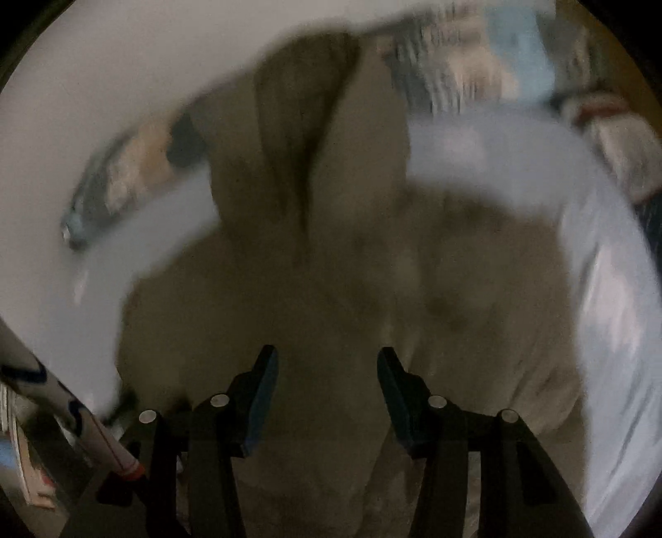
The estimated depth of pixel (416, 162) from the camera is 321 mm.
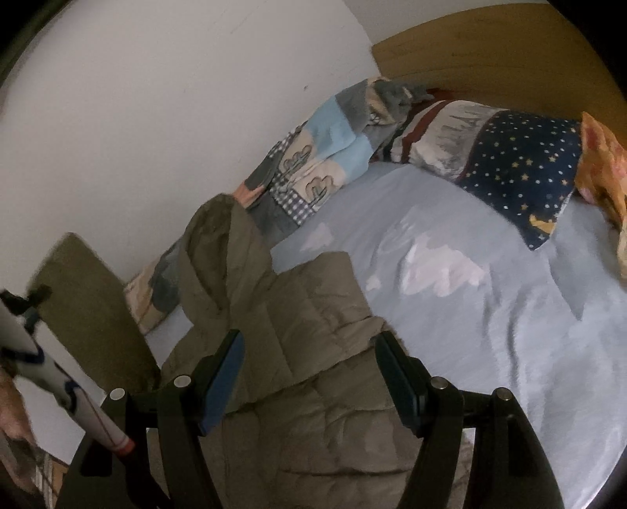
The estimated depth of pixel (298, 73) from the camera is 826 mm.
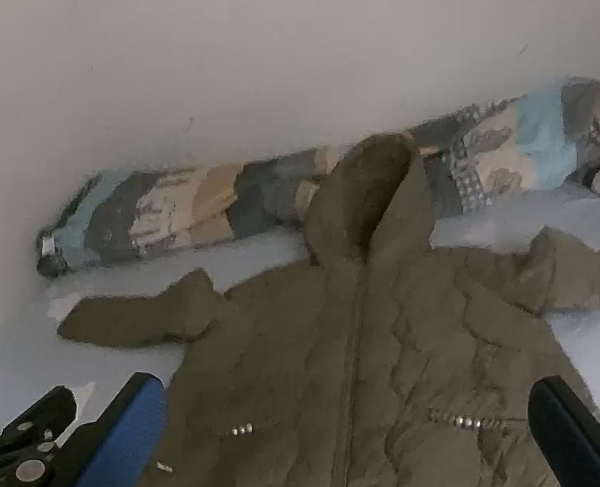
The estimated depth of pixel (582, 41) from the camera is 1192 mm.
